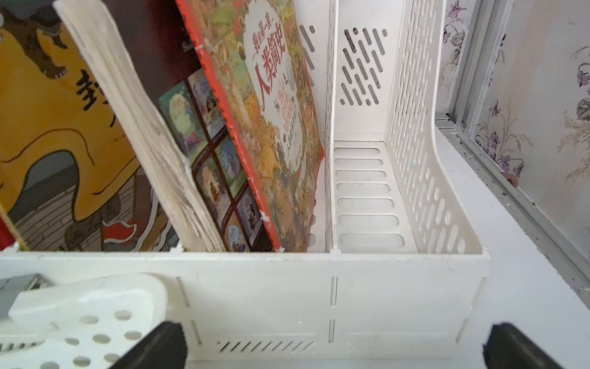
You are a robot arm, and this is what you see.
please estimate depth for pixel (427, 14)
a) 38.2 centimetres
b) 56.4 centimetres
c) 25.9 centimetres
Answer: c
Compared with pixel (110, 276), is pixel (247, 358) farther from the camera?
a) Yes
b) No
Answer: a
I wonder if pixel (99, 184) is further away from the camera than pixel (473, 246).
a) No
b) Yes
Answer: b
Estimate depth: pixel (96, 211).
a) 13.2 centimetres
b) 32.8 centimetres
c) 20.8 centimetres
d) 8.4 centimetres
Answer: c
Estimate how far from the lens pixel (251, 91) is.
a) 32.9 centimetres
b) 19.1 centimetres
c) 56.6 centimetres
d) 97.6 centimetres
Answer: b
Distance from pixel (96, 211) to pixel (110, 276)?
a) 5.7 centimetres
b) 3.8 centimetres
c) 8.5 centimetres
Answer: a
